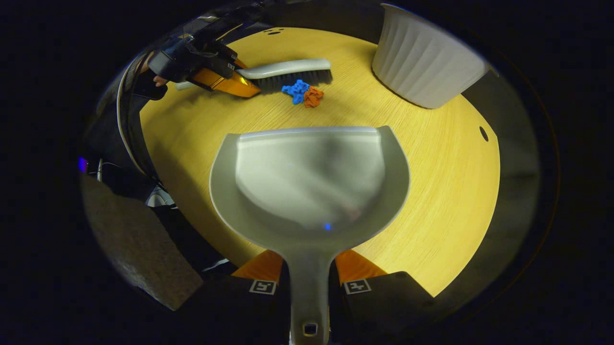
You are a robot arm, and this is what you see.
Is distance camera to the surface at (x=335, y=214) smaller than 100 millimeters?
No.
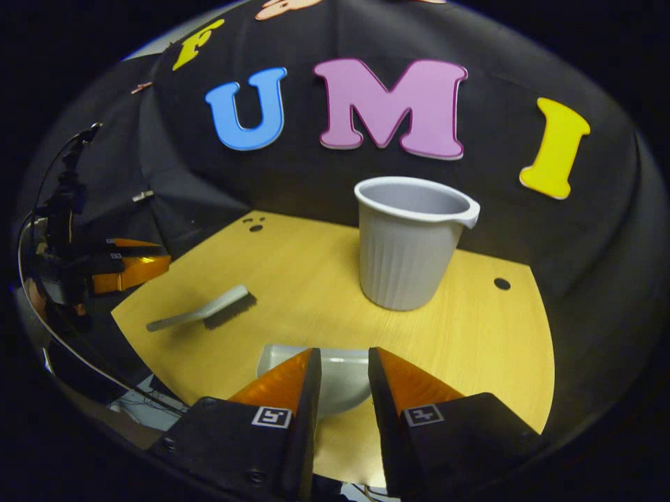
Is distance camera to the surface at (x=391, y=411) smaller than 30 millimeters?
No.
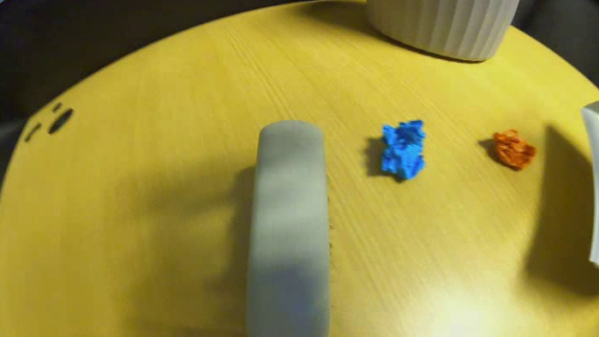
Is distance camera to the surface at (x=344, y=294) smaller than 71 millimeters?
No.
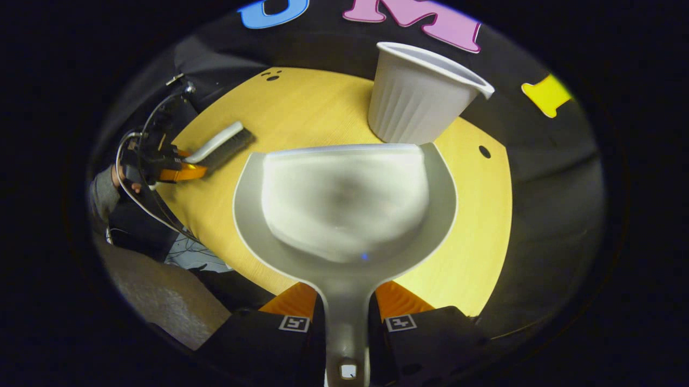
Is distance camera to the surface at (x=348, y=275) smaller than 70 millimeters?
No.
